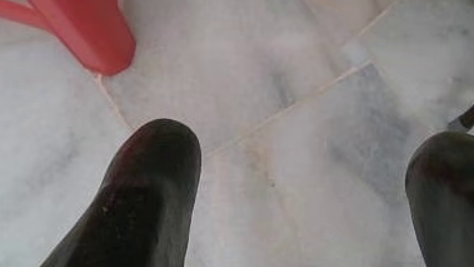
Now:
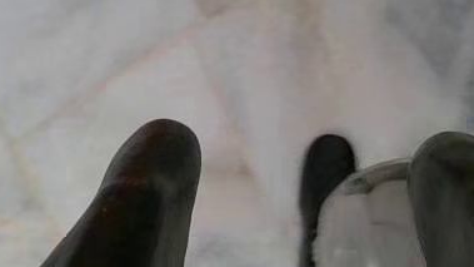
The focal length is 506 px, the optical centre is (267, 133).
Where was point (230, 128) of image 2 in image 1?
out of view
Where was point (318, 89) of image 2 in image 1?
[276, 233]
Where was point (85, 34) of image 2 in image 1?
[51, 208]
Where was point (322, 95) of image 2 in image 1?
[281, 238]
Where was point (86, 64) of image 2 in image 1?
[53, 237]
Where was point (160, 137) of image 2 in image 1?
on the gripper
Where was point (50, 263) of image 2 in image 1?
on the gripper
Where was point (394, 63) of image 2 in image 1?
[345, 198]
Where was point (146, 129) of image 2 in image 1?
on the gripper
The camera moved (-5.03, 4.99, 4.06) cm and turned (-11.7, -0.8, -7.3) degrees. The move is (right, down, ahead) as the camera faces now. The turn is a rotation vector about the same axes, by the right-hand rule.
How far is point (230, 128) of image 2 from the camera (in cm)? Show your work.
Same point in image 1: out of view, so can't triangulate
Depth ≈ 63.0 cm
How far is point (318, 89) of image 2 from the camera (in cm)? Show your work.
Same point in image 1: (276, 233)
Lens distortion: small
Without the rotation = (276, 233) rotated by (11.7, 0.8, 7.3) degrees = (277, 129)
Parallax in x = 277 − 318 = -41 px
Pixels from centre = 277 − 267 = 10 px
Depth = (focal length × move right − pixels from centre × move ahead) / parallax = (506 × (-5.03) − 10 × 4.06) / (-41) = (-2545.18 − 40.6) / (-41) = -2585.78 / (-41) = 63.1 cm
